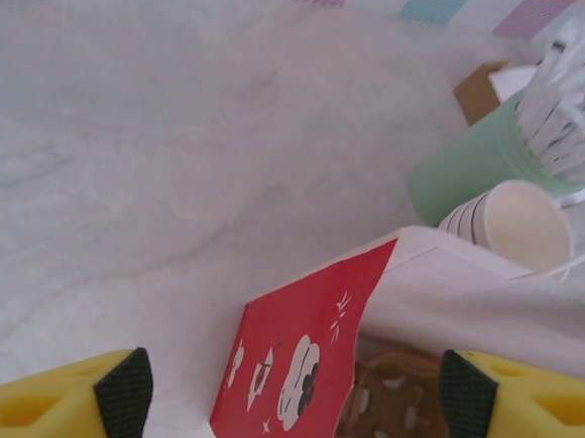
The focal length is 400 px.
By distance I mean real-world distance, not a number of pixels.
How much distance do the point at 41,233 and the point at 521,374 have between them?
1.213 ft

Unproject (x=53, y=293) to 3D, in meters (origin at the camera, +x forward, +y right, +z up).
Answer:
(0.327, -0.199, -0.062)

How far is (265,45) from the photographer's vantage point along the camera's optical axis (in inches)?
18.79

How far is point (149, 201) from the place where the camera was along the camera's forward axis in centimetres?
37.6

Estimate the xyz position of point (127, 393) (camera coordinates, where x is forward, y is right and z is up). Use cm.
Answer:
(8.2, -3.4, -3.6)

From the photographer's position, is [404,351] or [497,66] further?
[497,66]

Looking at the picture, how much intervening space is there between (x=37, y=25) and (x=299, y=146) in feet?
0.95

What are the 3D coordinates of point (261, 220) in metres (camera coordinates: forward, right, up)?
(0.407, -0.031, -0.001)

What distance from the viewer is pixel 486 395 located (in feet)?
0.24

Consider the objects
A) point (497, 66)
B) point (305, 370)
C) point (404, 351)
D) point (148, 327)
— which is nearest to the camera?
point (305, 370)

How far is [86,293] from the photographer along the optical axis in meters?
0.33

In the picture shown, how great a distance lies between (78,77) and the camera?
39.1 cm

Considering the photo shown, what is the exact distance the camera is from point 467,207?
0.33 meters

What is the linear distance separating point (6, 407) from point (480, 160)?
394 mm

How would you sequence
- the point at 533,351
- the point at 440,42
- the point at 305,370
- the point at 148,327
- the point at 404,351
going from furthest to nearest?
1. the point at 440,42
2. the point at 404,351
3. the point at 148,327
4. the point at 533,351
5. the point at 305,370

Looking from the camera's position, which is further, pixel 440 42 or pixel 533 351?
pixel 440 42

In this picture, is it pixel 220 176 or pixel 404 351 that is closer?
pixel 404 351

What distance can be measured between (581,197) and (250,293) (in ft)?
1.45

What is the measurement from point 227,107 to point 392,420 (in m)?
0.36

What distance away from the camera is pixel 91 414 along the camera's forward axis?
2.68 inches

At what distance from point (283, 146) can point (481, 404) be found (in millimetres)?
388

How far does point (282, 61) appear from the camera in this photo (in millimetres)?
478

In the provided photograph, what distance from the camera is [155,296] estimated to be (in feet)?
1.15
